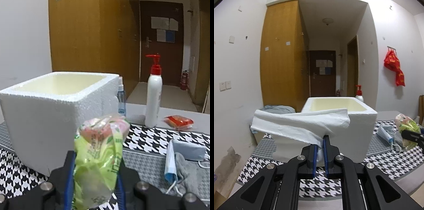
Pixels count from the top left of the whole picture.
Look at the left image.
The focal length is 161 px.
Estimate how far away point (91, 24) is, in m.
1.342
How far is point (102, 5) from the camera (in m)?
1.284
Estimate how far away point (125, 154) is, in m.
0.341
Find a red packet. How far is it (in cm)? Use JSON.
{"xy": [179, 122], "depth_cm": 41.1}
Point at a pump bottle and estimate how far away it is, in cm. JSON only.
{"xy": [153, 96], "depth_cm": 39.8}
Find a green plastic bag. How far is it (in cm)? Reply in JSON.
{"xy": [99, 158], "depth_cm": 9.8}
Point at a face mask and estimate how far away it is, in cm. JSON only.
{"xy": [170, 161], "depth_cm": 25.1}
